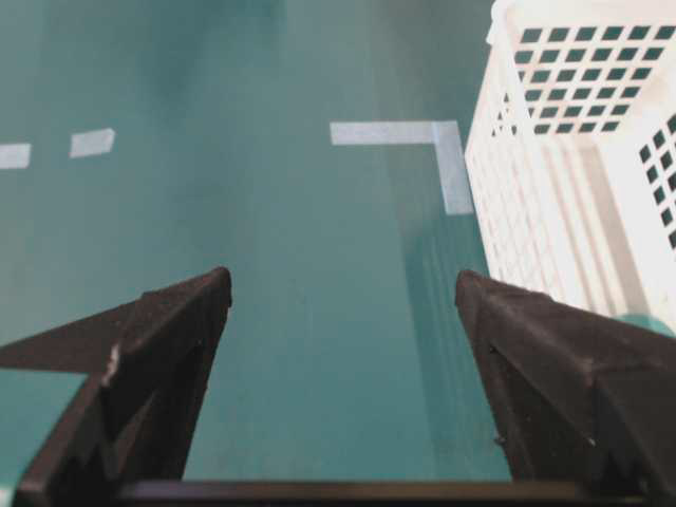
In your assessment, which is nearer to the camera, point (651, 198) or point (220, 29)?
point (651, 198)

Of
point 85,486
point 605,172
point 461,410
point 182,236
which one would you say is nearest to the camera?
point 85,486

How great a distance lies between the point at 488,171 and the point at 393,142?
8.1cm

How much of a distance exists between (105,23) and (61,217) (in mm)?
156

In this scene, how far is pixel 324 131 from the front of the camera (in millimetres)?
456

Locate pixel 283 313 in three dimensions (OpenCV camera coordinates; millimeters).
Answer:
(-29, 29, 398)

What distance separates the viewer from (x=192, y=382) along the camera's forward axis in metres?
0.129

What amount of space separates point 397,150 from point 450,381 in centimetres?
15.8

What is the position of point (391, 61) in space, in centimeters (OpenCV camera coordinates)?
(4.1, -14.3, 48.6)

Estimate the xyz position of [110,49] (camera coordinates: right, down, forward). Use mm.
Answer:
(-154, -148, 473)

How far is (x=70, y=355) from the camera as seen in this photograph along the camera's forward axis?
0.310 ft

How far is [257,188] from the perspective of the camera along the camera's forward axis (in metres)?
0.433

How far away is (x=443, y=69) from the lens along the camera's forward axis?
1.594 ft

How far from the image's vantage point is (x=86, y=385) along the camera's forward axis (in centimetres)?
8.5

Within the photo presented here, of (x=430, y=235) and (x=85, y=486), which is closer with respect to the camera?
(x=85, y=486)

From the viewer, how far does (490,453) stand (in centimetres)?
37.1

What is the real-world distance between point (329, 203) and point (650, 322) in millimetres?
203

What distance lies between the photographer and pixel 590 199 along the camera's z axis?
1.453 feet

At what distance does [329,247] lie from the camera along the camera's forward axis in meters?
0.419

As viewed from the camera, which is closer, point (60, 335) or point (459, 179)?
point (60, 335)

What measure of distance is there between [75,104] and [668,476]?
447 millimetres

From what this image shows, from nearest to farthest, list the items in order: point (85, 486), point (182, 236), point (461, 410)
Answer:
point (85, 486) → point (461, 410) → point (182, 236)

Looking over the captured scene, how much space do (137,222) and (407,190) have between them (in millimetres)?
169
